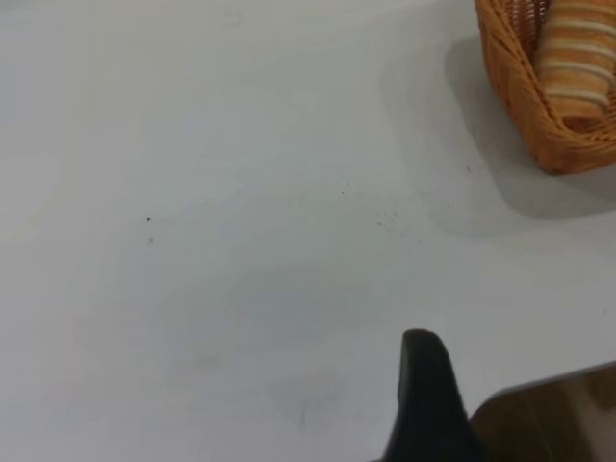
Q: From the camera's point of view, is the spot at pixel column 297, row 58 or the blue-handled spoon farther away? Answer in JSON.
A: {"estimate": null}
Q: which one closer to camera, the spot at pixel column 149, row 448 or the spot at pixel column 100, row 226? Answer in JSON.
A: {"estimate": "spot at pixel column 149, row 448"}
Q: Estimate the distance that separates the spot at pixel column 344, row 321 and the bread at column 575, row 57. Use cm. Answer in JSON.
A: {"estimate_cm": 27.5}
